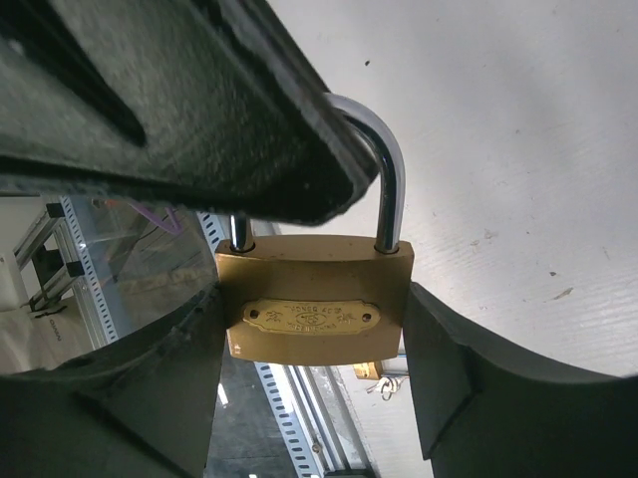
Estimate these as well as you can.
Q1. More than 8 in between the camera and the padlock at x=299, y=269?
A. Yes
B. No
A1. B

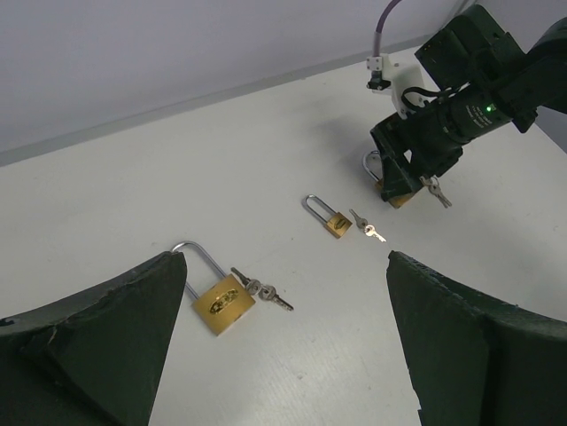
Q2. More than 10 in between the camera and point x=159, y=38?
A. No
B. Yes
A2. B

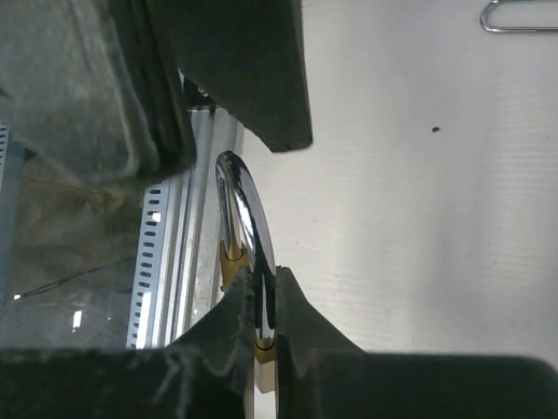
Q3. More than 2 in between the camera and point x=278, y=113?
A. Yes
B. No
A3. A

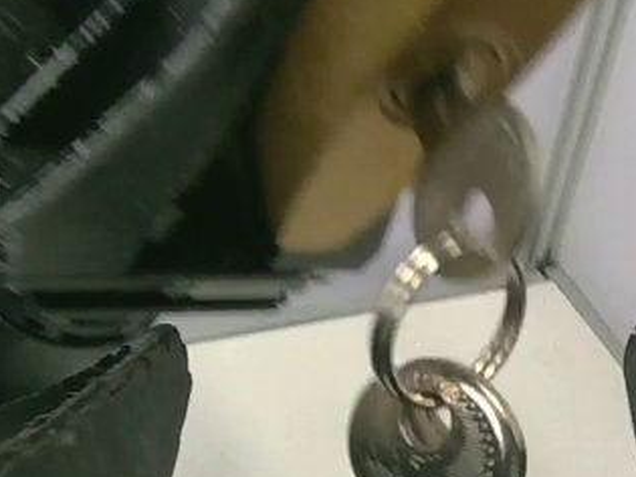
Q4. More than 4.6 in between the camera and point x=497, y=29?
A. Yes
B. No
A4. B

